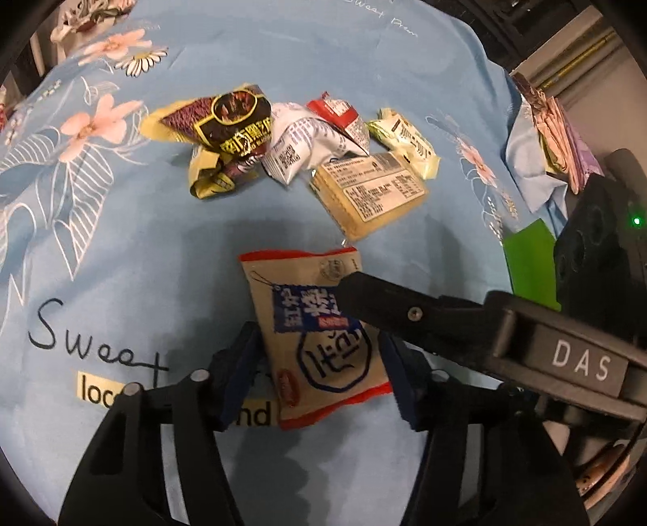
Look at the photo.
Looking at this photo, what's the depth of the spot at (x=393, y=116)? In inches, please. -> 9 inches
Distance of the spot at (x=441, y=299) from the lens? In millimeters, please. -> 77 millimeters
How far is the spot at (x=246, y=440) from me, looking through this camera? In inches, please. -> 4 inches
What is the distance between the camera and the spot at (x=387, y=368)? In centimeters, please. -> 10 centimeters
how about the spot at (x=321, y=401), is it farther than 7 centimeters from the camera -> Yes
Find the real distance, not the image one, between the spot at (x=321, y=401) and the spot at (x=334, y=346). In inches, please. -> 1 inch
